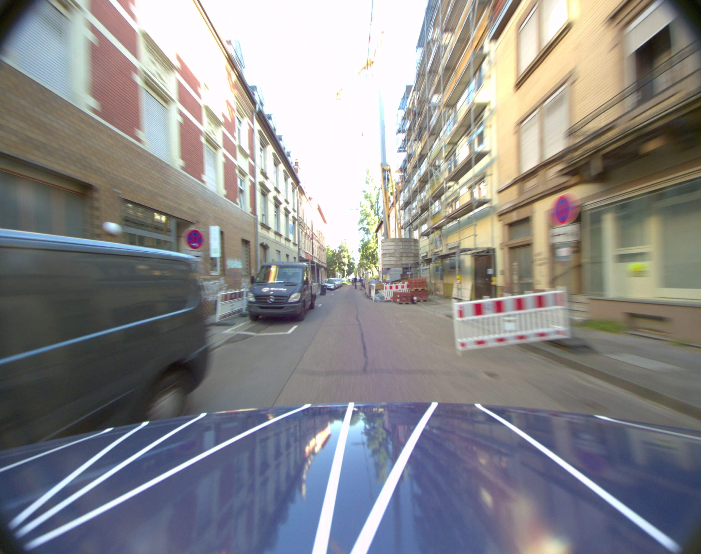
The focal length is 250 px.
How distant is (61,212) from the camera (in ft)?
17.3

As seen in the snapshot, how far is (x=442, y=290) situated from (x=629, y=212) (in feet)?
37.9

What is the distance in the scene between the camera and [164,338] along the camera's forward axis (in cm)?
240

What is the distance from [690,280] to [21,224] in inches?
516

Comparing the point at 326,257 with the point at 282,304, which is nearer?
the point at 282,304

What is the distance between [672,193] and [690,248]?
1.34 m

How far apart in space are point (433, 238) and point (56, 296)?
1912cm

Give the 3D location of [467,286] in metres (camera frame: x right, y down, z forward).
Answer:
(6.09, 0.36, 12.94)

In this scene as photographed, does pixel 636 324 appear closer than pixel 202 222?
Yes

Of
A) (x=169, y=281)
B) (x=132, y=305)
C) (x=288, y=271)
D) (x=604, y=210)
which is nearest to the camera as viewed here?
(x=132, y=305)

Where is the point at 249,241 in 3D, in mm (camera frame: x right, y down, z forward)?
(-5840, -2166, 14007)

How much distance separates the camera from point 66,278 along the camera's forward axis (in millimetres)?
1692

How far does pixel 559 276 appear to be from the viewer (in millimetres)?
7499

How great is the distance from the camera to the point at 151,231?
904 cm

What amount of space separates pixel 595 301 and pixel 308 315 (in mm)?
9773

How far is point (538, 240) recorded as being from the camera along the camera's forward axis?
8.05 m

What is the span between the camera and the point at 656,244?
5.48m

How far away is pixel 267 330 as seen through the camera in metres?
8.29

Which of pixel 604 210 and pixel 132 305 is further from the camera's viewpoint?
pixel 604 210

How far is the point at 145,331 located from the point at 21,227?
508 centimetres

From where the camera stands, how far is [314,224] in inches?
1542

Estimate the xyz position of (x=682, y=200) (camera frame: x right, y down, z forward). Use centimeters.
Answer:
(682, -164, 508)

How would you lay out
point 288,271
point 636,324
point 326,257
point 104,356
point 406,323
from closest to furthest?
point 104,356, point 636,324, point 406,323, point 288,271, point 326,257
